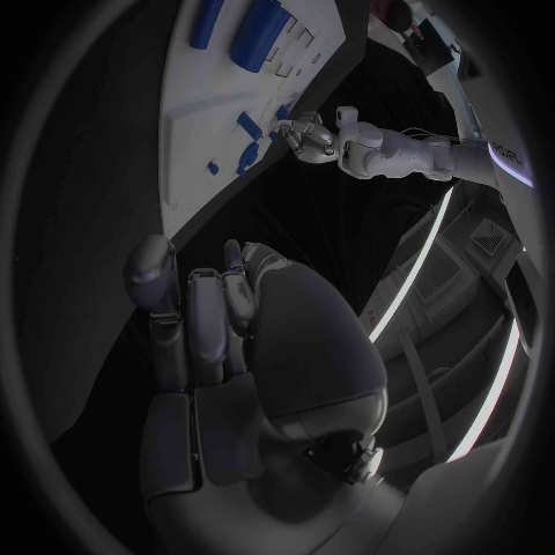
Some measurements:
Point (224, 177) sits 32 cm from the camera.
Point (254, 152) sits 33 cm from the camera.
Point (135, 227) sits 15 cm from the camera.
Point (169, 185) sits 15 cm from the camera.
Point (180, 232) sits 31 cm from the camera.
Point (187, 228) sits 33 cm from the camera.
